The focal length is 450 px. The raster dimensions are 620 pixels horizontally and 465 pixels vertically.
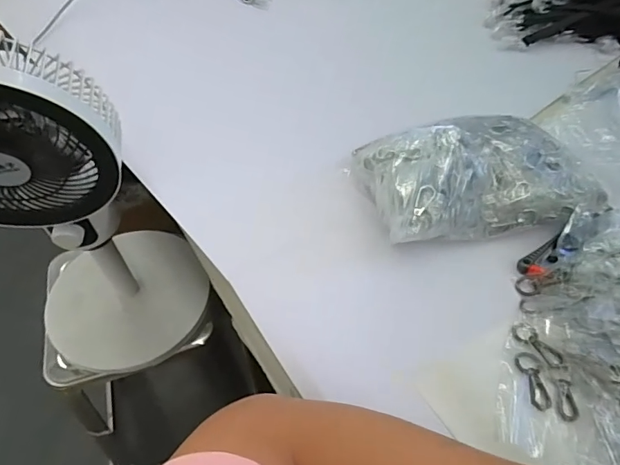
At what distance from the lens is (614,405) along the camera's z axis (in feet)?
1.191

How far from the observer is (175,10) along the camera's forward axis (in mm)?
899

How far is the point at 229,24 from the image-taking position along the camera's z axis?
0.937 meters

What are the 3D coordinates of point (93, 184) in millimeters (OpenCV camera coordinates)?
(-241, -54, 494)

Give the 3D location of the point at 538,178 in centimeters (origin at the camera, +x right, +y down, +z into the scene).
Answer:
(24.0, -5.6, 47.1)

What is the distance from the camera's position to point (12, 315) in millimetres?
1180

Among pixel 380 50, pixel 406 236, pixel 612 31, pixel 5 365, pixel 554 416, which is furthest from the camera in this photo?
pixel 5 365

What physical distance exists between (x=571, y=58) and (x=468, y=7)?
0.778ft

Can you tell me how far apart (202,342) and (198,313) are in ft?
0.175

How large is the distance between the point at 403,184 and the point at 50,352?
25.22 inches

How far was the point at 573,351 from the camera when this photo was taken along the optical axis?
0.394 meters

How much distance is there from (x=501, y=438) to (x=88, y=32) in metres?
0.912

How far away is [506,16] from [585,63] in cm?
16.7

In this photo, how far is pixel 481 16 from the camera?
845 millimetres

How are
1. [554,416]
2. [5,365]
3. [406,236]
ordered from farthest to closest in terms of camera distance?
[5,365], [406,236], [554,416]

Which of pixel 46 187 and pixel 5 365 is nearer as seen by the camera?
pixel 46 187

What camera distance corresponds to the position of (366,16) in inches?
36.25

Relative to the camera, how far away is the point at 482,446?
347mm

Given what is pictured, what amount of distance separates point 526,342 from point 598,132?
317mm

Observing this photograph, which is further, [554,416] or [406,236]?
[406,236]

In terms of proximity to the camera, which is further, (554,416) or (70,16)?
(70,16)

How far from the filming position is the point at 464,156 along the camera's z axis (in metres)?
0.472

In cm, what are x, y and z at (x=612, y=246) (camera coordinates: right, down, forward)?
(29.9, 1.4, 44.5)
